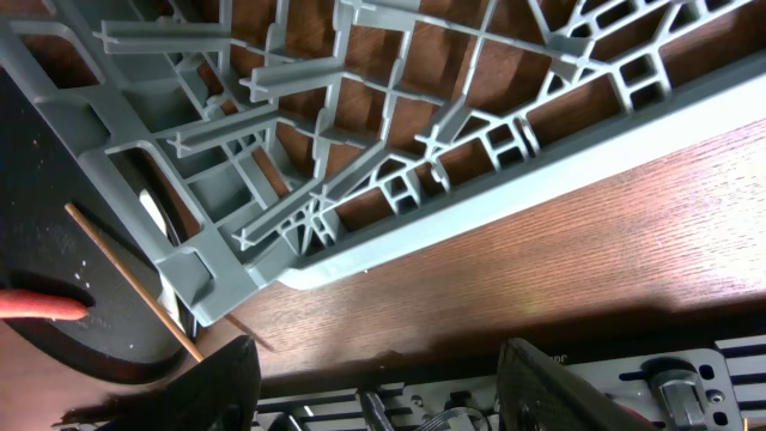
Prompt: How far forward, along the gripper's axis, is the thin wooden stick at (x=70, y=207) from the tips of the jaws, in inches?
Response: 10.5 in ahead.

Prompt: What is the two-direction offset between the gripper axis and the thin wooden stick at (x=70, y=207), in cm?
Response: Go 30.0 cm to the left and 7.6 cm down.

